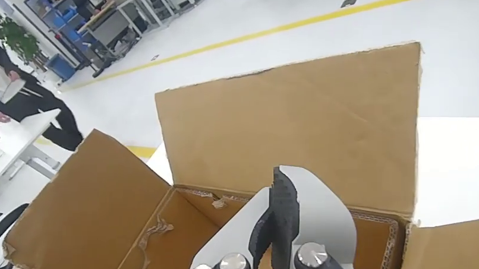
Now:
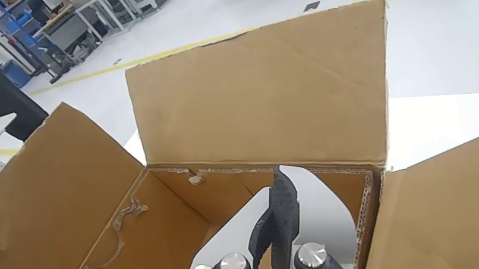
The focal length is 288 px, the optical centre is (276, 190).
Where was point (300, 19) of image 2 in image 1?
[327, 59]
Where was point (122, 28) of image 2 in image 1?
[160, 24]
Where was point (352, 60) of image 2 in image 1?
[380, 107]
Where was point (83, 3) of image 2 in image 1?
[124, 0]
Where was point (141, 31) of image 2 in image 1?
[178, 27]
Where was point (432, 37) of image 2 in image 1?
[476, 37]
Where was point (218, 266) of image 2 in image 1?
on the gripper
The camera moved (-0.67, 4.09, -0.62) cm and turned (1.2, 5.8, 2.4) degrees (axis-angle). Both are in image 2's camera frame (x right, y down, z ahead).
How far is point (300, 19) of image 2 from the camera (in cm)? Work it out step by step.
In image 1: (327, 59)
Lens distortion: too large to triangulate
Estimated depth ≈ 22.1 cm
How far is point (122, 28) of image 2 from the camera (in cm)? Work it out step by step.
In image 1: (160, 24)
Lens distortion: too large to triangulate
Estimated depth ≈ 418.8 cm
